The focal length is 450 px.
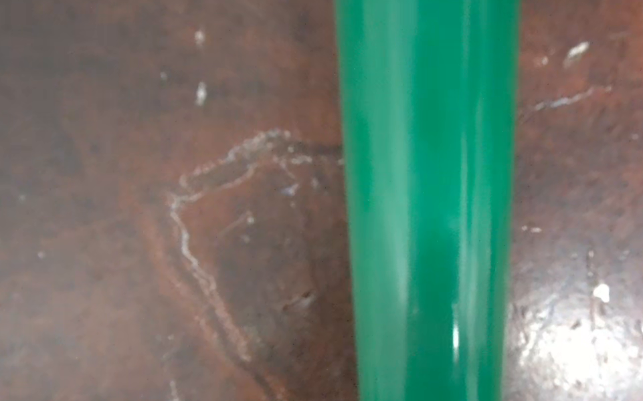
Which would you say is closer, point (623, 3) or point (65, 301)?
point (623, 3)

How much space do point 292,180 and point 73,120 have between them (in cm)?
3.4

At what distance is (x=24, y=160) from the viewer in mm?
88

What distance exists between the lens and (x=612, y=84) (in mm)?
69

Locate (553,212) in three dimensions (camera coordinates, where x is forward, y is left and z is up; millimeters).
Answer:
(74, -41, -2)

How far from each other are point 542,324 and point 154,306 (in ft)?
0.23

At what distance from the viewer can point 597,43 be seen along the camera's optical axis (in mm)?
69

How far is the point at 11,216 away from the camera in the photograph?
3.54 inches

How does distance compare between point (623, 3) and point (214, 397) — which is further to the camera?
point (214, 397)

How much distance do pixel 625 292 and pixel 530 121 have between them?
0.04 m

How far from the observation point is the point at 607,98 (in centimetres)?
7.0

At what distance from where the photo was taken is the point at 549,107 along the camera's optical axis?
72 millimetres

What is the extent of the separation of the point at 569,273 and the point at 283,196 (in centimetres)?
5.3

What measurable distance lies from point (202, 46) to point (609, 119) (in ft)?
0.22

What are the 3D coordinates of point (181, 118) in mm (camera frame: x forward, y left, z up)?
(83, 21, 11)

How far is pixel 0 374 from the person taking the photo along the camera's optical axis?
95 millimetres

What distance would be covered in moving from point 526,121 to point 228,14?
4.9 cm

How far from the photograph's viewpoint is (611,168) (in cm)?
7.1

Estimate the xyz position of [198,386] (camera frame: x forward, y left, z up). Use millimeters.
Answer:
(90, 22, -33)

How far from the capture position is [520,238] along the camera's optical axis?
76 millimetres
